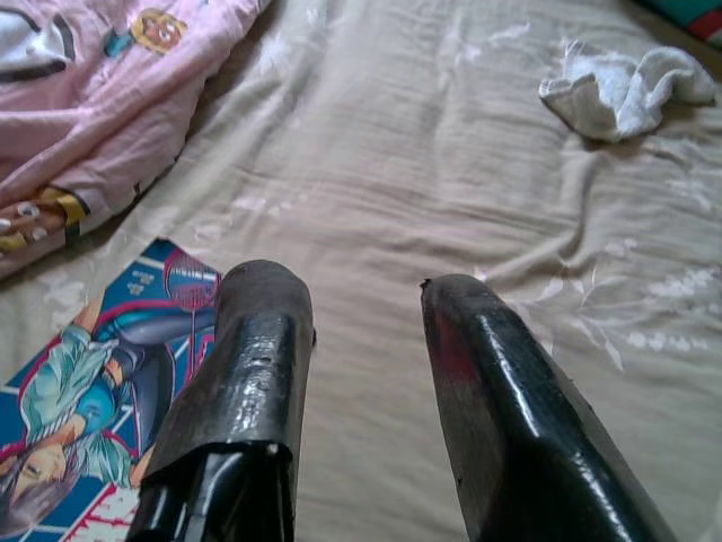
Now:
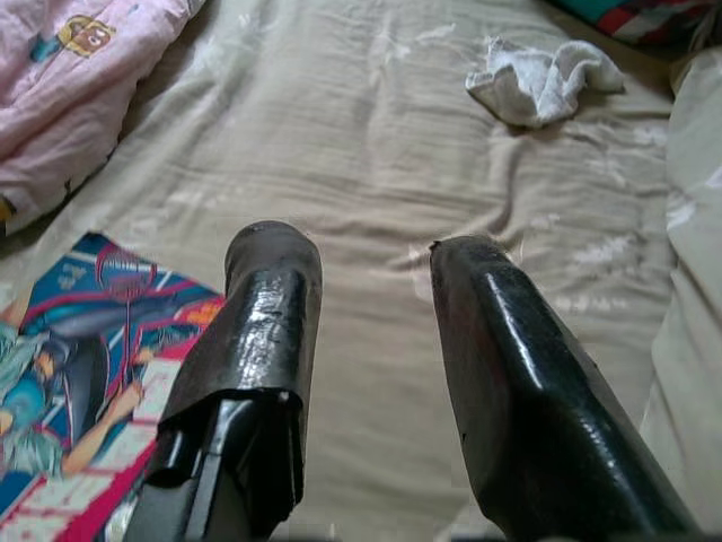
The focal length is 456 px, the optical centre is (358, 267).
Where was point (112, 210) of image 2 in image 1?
[178, 214]
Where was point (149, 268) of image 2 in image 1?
[214, 277]
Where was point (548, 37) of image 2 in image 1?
[631, 40]
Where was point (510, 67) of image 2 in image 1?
[592, 76]
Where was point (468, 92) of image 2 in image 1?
[542, 99]
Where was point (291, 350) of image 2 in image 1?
on the gripper
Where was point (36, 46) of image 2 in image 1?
[110, 41]
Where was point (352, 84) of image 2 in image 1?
[420, 87]
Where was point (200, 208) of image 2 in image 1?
[263, 215]
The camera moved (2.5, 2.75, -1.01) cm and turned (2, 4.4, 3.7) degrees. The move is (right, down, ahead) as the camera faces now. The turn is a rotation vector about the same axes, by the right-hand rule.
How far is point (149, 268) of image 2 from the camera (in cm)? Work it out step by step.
Same point in image 1: (214, 277)
Lens distortion: small
With the camera's turn undone = (214, 277) rotated by (-2, -4.4, -3.7) degrees = (176, 304)
Parallax in y = 304 - 268 = 36 px
Pixels from centre = 304 - 267 = 37 px
Depth = (focal length × move down - pixels from centre × move ahead) / parallax = (456 × 2.75 - 37 × (-1.01)) / 36 = (1254 - (-37.37)) / 36 = 1291.37 / 36 = 35.9 cm
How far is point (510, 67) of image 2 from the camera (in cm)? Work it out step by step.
Same point in image 1: (592, 76)
Lens distortion: small
With the camera's turn undone = (592, 76) rotated by (-2, -4.4, -3.7) degrees = (535, 88)
Parallax in x = 535 - 510 = 25 px
Pixels from centre = 535 - 358 = 177 px
Depth = (focal length × move right - pixels from centre × move ahead) / parallax = (456 × 2.5 - 177 × (-1.01)) / 25 = (1140 - (-178.77)) / 25 = 1318.77 / 25 = 52.8 cm
